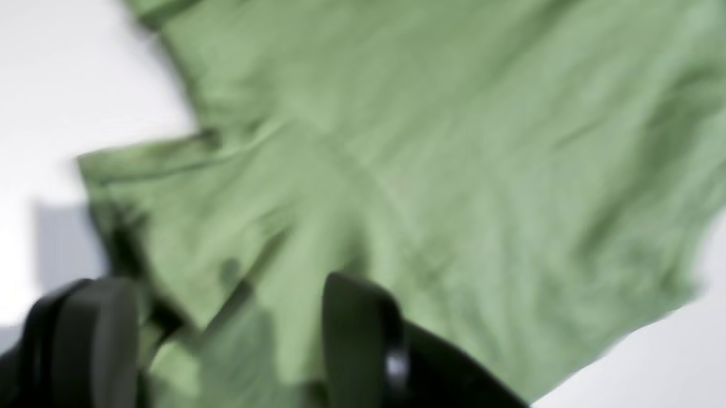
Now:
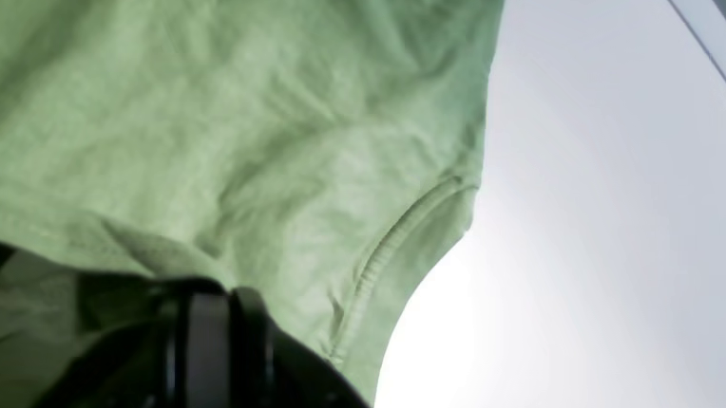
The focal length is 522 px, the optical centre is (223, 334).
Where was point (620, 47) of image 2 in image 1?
out of view
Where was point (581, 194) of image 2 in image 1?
out of view
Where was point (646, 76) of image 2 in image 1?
out of view
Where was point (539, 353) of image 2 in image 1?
out of view
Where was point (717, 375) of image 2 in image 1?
out of view
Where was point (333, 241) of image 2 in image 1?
out of view
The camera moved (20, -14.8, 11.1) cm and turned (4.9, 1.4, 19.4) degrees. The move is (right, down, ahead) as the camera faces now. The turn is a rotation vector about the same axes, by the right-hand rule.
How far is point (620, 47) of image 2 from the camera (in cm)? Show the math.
Match in image 1: out of view, so can't triangulate
Depth by eye: about 34.6 cm
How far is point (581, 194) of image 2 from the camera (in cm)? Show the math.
Match in image 1: out of view, so can't triangulate
Depth by eye: about 31.5 cm
